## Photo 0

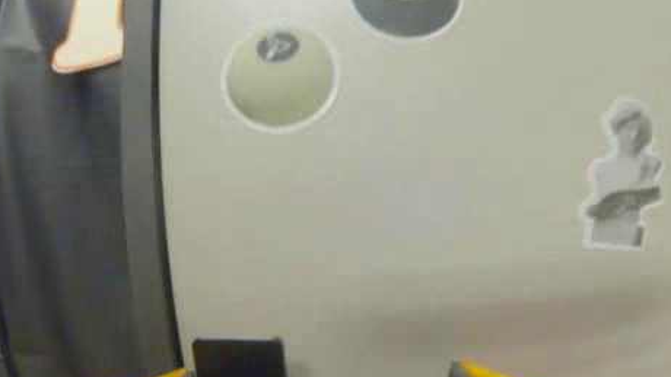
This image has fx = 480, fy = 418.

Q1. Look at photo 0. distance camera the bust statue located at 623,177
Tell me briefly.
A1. That's 15 centimetres.

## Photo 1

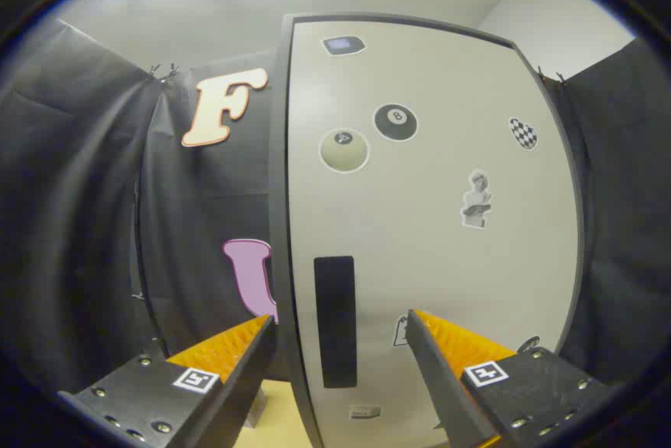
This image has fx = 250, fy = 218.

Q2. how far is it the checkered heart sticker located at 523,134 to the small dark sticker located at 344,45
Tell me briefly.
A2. About 20 centimetres apart.

